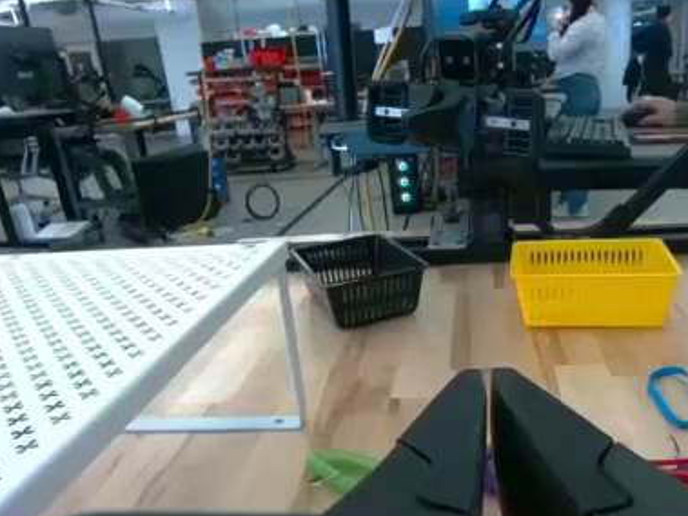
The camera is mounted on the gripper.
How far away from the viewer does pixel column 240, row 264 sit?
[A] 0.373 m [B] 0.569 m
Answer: [A] 0.373 m
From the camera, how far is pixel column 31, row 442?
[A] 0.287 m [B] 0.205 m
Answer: [B] 0.205 m
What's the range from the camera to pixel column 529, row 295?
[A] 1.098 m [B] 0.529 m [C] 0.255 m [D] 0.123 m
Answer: [B] 0.529 m
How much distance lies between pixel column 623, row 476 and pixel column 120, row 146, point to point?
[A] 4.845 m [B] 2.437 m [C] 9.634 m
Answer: [A] 4.845 m
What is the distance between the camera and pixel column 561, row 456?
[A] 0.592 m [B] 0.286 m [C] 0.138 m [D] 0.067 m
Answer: [D] 0.067 m
